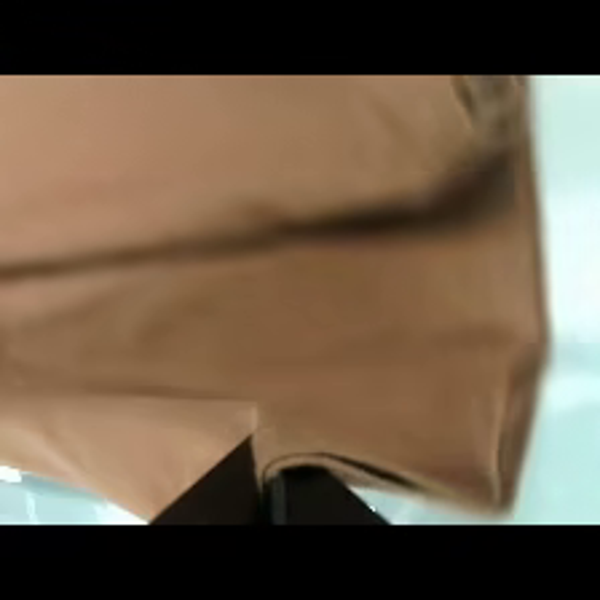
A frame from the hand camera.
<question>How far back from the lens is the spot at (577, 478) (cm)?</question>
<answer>about 21.4cm</answer>
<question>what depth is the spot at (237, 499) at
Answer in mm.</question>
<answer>about 143mm</answer>
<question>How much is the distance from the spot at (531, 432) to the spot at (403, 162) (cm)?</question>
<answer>about 10.6cm</answer>
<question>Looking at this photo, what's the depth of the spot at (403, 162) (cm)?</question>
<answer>about 21.1cm</answer>
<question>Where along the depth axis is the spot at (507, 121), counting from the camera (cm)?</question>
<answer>about 18.9cm</answer>
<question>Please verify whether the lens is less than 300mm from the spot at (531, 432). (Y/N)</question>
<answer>Y</answer>
